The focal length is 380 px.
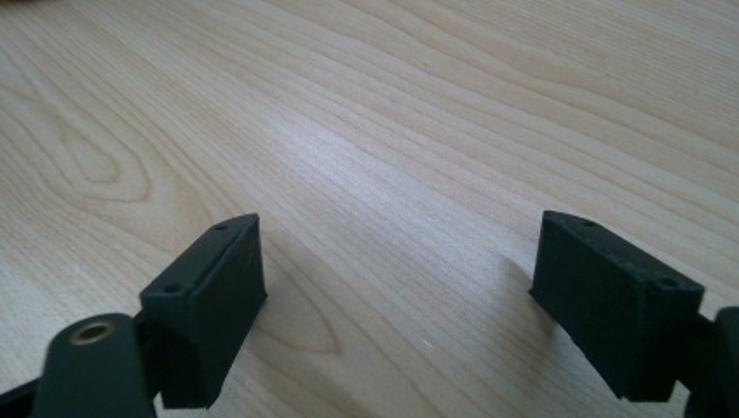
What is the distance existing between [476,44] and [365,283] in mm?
111

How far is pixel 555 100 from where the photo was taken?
140 millimetres

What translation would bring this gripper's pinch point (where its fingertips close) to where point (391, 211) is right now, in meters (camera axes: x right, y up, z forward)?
(-0.002, 0.006, 0.005)

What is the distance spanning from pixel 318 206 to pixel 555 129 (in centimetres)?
8.7

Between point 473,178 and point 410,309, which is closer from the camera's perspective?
point 410,309

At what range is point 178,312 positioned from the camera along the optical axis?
5.7 cm

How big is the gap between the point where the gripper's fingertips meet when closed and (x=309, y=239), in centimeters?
2.7

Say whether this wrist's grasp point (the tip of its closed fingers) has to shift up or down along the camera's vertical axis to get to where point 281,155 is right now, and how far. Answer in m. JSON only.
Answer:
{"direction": "up", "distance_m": 0.024}

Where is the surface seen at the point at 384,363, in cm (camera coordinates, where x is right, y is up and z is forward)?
(0.4, -3.9, 9.6)

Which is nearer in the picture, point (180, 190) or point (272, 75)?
point (180, 190)

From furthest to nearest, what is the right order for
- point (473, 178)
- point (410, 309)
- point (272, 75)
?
point (272, 75), point (473, 178), point (410, 309)

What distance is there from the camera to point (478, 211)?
117 millimetres

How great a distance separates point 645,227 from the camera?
0.114m

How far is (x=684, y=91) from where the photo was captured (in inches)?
5.58

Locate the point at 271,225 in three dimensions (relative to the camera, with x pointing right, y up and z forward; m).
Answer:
(-0.030, -0.005, 0.115)

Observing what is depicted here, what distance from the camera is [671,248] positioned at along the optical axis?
0.110 meters

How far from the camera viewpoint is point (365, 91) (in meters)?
0.143

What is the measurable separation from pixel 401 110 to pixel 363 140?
0.064 ft

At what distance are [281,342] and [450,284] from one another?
4.8 centimetres

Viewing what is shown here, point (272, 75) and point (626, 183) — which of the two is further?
point (272, 75)

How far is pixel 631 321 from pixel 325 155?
9.5 cm

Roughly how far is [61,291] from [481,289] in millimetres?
117

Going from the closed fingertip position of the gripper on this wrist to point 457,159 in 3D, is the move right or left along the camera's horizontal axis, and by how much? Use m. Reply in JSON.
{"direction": "right", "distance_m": 0.021}

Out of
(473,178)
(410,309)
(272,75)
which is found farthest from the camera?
(272,75)

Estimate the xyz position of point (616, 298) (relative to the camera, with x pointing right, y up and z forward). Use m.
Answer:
(0.042, -0.015, 0.064)

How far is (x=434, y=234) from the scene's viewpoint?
11.3 cm

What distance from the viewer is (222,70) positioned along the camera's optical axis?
148 millimetres
